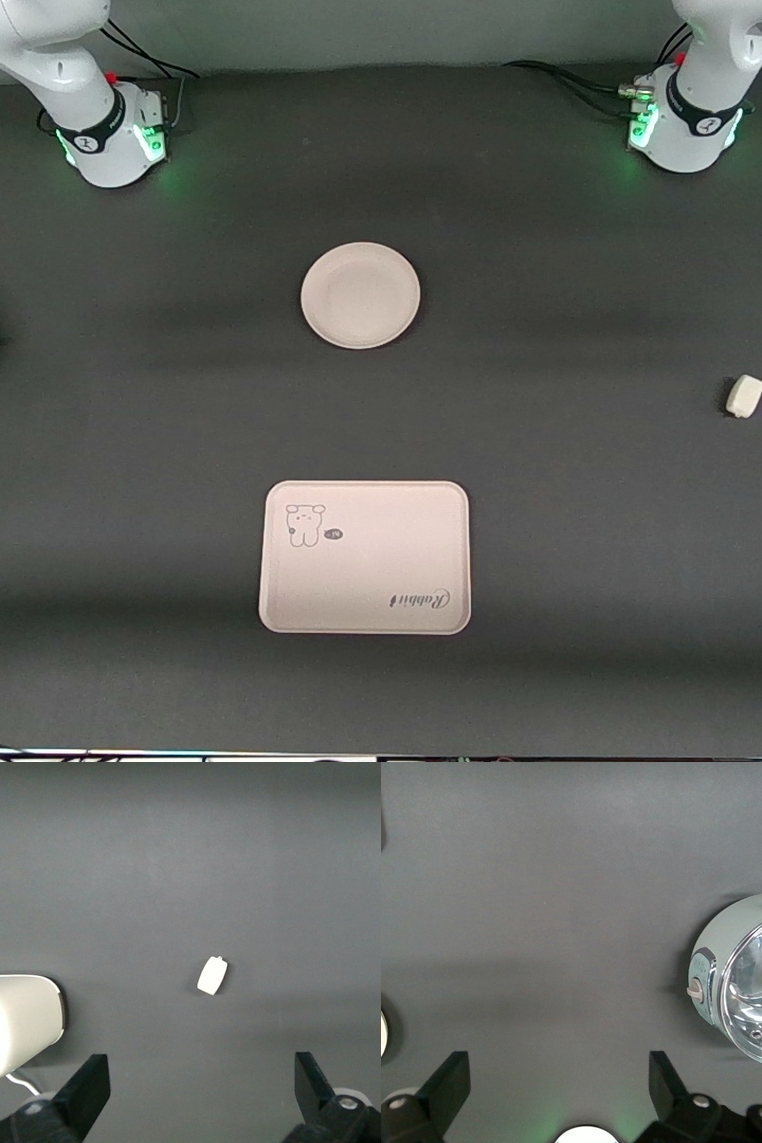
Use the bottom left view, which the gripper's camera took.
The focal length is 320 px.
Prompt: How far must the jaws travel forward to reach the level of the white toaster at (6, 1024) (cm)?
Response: 27.6 cm.

